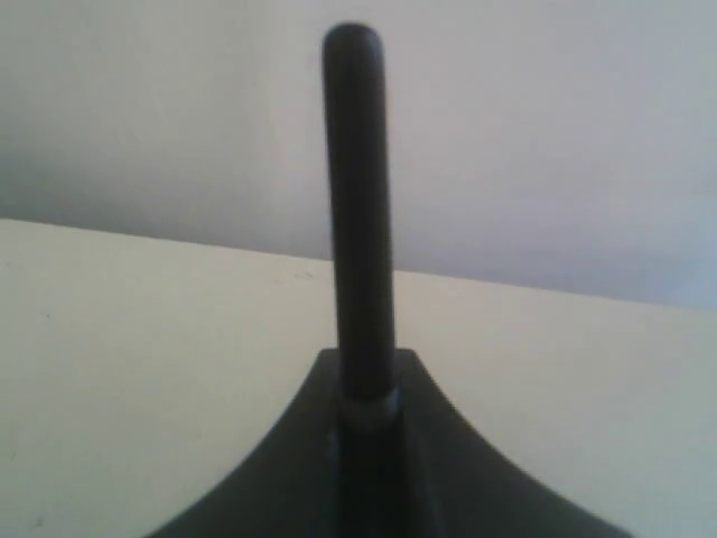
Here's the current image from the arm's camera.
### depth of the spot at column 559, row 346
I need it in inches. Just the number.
17.8

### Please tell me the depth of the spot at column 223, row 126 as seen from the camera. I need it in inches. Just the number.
24.3

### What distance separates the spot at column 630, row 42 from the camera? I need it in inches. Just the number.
17.7

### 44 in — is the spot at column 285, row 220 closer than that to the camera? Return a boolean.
True

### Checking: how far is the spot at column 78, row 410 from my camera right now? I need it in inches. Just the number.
17.9

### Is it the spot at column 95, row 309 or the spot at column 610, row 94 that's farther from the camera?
spot at column 95, row 309

